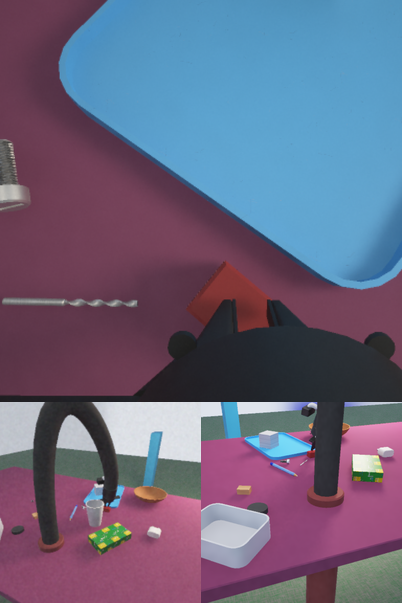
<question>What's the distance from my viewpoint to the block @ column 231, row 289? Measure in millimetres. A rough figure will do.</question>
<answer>117</answer>
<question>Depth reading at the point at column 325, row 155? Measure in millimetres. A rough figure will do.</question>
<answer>146</answer>
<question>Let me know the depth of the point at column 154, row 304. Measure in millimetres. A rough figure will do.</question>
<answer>135</answer>
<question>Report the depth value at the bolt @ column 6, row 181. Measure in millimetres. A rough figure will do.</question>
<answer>138</answer>
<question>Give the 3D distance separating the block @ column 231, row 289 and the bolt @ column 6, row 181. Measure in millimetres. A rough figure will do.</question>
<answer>104</answer>
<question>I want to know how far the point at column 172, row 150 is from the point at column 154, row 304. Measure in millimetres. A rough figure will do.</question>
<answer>70</answer>
